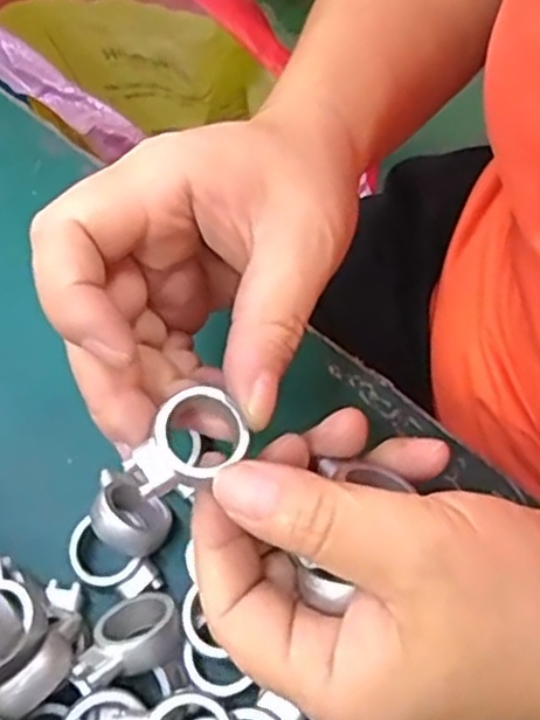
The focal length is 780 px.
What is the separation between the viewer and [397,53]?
11.40 inches

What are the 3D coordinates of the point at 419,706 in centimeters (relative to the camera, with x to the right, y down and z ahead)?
(3.5, 8.0, 19.0)

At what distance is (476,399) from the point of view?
0.368 metres

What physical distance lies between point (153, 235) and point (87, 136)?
0.363 meters

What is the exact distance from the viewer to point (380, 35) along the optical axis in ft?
0.935

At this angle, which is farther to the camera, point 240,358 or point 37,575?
point 37,575

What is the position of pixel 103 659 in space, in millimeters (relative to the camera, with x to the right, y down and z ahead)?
(-48, 87, 240)

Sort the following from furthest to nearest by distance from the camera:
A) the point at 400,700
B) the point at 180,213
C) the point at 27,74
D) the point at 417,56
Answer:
the point at 27,74 > the point at 417,56 > the point at 180,213 > the point at 400,700

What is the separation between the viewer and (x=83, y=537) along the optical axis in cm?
27.3

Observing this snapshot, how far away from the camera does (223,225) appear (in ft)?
0.727

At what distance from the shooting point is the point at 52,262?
0.652 ft

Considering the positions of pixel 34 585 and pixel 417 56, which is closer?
pixel 34 585

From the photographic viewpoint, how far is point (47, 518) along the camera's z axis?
28.5 centimetres

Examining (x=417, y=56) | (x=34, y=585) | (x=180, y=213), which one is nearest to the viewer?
(x=180, y=213)

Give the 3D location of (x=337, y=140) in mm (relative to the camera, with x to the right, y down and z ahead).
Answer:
(22, -72, 251)

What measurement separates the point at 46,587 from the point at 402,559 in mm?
136

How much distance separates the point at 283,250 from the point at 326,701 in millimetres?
117

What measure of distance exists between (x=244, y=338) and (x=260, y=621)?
73 millimetres

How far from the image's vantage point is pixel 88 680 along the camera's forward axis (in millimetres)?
236

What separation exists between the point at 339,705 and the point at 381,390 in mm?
126

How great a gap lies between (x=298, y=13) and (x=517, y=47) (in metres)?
1.268

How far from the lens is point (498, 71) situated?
25.5 cm

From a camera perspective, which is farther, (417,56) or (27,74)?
(27,74)
